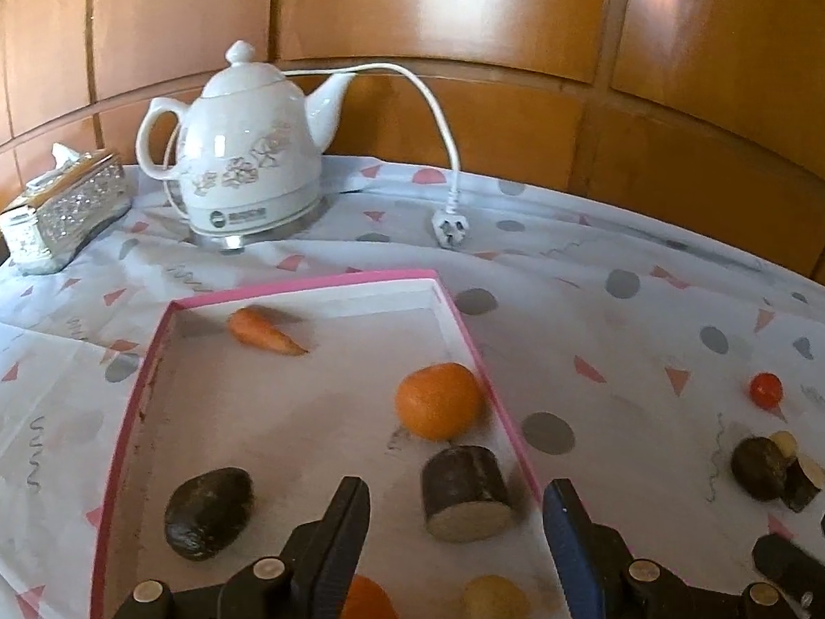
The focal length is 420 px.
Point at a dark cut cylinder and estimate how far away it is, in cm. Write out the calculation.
Location: (467, 492)
Edge pixels: (422, 504), (506, 484)
Span in the image = √((506 − 422)² + (504 − 484)²) = 86 px
True span ≈ 3.4 cm
Distance from the camera = focal length × true span ÷ span in the image = 420 × 3.4 ÷ 86 = 16.6 cm
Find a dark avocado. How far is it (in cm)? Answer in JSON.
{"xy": [208, 512], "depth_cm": 13.8}
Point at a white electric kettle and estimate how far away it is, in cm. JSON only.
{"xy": [250, 152], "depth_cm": 29.8}
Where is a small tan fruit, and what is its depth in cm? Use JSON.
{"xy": [496, 606], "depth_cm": 13.5}
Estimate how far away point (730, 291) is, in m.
0.386
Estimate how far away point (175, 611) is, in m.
0.063
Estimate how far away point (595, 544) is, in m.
0.085
